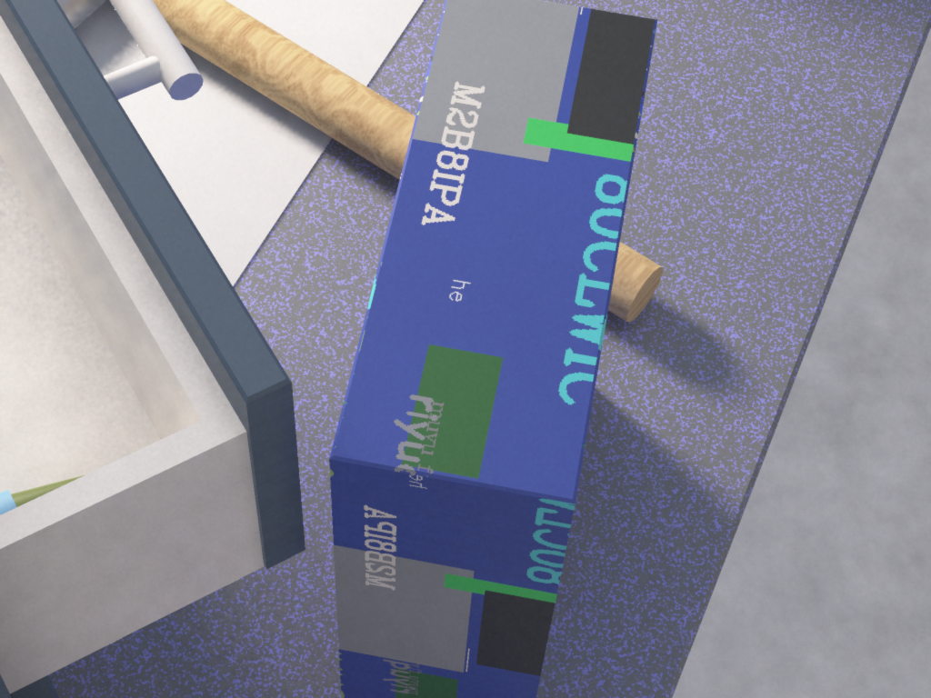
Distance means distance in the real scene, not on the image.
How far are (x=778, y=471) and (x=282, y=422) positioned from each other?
1.357m

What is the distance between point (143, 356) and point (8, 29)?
0.100m

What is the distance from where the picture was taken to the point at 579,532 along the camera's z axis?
0.669m

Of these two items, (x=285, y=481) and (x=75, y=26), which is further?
(x=75, y=26)

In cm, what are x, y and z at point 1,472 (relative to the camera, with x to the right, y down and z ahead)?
(-13.1, 3.5, 52.1)

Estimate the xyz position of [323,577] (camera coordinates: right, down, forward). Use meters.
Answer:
(-0.050, 0.081, 0.656)

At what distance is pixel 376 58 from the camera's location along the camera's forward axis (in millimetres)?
779

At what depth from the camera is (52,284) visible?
1.819ft

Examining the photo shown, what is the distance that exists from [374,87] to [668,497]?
0.220 m

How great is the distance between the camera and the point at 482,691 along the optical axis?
56.1cm

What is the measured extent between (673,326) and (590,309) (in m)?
0.247

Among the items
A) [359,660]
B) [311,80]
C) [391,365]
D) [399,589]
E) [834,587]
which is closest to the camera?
[391,365]

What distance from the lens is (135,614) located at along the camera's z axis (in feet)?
1.620

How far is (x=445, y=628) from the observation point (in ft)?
1.723

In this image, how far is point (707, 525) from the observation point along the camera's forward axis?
2.206ft

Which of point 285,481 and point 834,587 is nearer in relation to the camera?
point 285,481

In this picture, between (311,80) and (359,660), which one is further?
(311,80)

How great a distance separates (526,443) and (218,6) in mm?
364

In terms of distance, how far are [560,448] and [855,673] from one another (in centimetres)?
127.2

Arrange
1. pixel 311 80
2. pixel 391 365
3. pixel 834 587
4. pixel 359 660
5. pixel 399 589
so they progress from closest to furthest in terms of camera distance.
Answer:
pixel 391 365, pixel 399 589, pixel 359 660, pixel 311 80, pixel 834 587

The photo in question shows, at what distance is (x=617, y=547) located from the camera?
66.6cm

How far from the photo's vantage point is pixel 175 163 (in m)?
0.746

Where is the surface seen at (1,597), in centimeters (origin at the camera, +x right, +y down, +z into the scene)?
(-11.2, 6.0, 44.6)
